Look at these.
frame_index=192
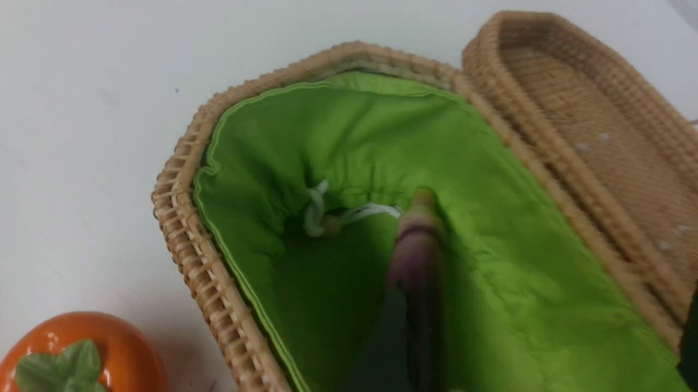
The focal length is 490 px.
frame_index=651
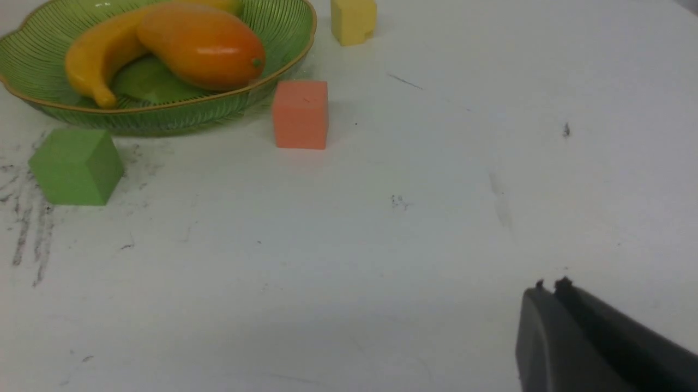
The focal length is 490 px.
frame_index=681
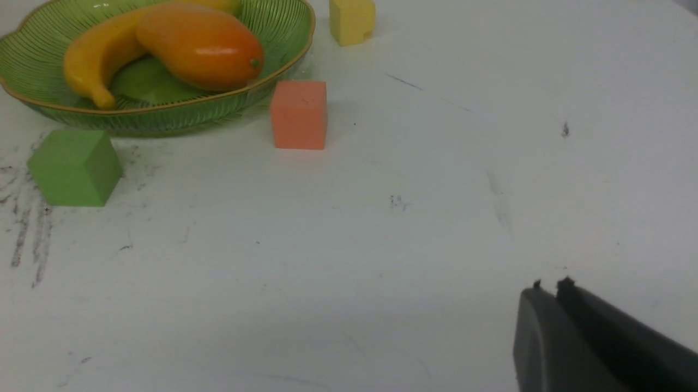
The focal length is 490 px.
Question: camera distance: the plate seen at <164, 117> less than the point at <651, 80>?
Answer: Yes.

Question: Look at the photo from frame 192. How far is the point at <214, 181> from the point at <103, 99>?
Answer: 0.234 meters.

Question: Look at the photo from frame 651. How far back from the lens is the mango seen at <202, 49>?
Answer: 0.370 meters.

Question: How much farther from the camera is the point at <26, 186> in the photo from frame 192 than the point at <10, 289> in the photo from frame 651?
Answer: 0.105 meters.

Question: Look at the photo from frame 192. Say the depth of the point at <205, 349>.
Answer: 0.327 meters.

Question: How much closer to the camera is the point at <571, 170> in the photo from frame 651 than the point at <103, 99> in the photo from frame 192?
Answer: 0.071 meters.

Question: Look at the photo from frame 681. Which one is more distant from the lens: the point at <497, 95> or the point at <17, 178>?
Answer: The point at <497, 95>.

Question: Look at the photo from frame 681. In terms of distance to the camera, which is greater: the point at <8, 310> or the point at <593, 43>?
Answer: The point at <593, 43>.

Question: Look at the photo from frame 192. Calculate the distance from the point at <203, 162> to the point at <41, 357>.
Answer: 0.135 meters.

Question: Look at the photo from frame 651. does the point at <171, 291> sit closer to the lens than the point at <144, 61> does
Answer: Yes.

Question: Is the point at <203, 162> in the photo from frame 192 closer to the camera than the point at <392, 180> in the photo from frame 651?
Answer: Yes.

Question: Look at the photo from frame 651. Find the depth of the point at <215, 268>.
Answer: 0.280 meters.

